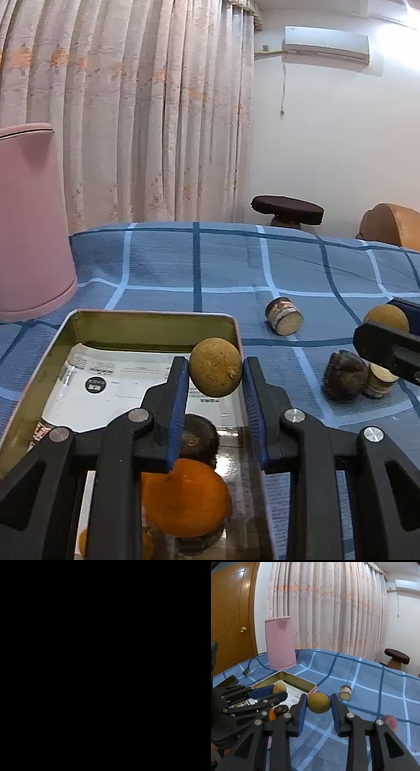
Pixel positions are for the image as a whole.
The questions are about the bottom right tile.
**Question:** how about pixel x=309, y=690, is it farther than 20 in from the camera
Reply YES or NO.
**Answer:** NO

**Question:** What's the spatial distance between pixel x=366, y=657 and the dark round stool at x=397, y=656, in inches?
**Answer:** Approximately 26.6 in

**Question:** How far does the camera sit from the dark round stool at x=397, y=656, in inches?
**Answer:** Approximately 54.7 in

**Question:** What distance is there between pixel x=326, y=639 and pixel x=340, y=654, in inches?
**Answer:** Approximately 35.0 in

